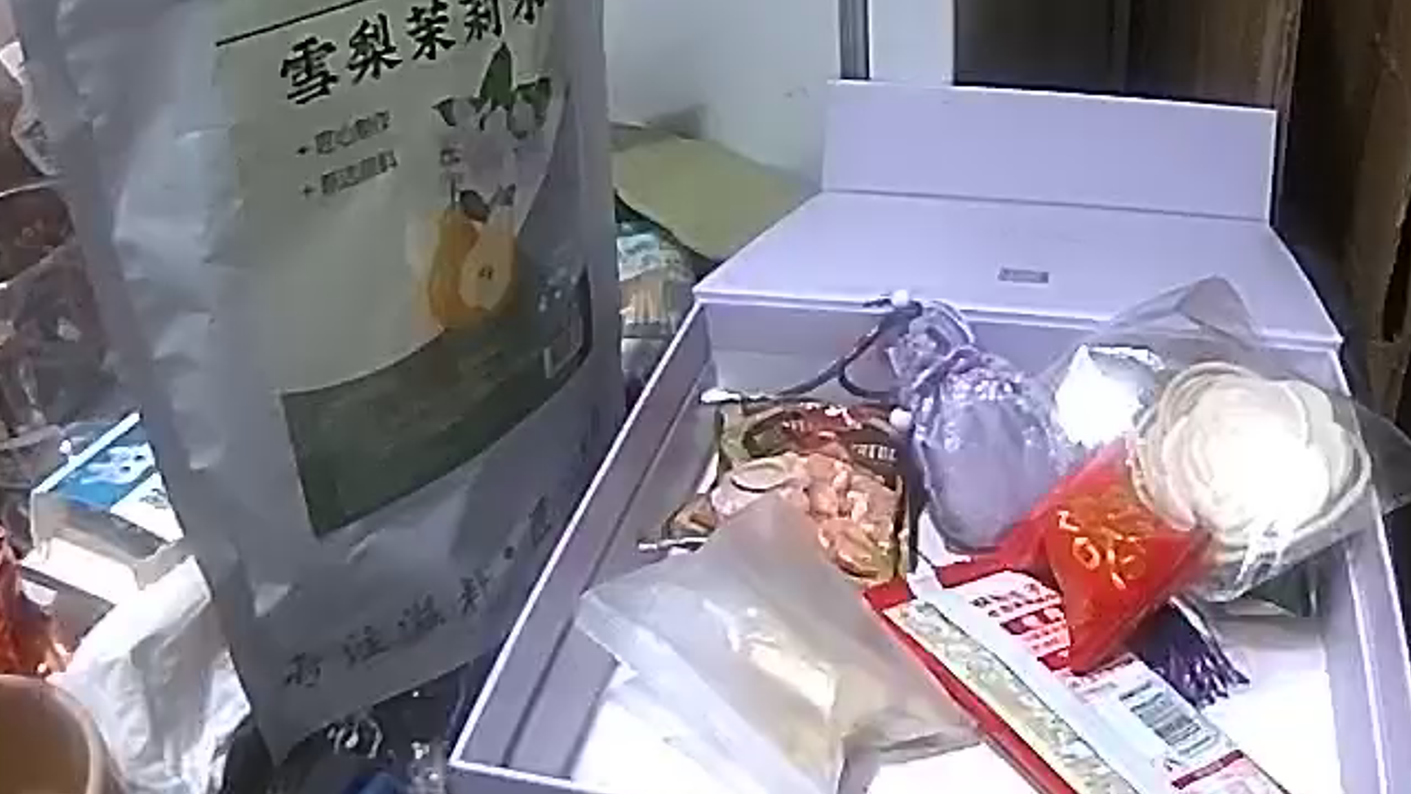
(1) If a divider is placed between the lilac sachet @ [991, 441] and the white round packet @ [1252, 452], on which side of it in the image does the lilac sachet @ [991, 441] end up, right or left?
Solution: left
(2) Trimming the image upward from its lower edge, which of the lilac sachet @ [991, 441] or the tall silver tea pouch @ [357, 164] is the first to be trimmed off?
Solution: the lilac sachet
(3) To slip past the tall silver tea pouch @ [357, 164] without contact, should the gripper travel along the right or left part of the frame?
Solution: right
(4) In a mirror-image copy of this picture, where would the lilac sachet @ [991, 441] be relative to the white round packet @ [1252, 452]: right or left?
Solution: right
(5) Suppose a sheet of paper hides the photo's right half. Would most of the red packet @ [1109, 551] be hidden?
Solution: yes
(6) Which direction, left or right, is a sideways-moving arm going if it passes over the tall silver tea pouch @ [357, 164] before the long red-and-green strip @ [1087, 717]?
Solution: right
